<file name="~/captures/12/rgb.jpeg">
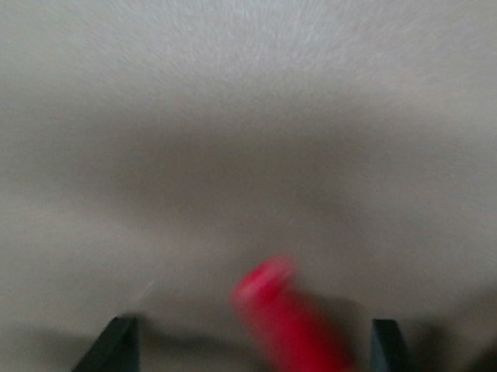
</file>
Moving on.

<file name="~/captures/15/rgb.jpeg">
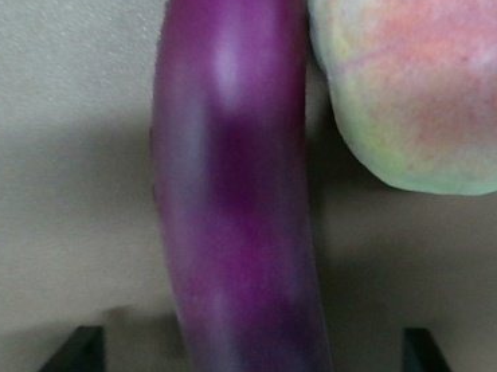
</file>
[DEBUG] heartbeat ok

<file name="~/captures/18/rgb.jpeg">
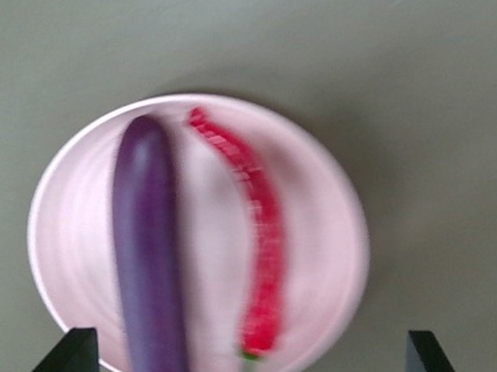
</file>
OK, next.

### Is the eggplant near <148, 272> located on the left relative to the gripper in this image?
yes

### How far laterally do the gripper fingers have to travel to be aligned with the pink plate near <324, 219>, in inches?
1.3 in to the right

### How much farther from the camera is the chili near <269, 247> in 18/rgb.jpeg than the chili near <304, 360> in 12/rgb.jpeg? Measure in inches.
6.9 in

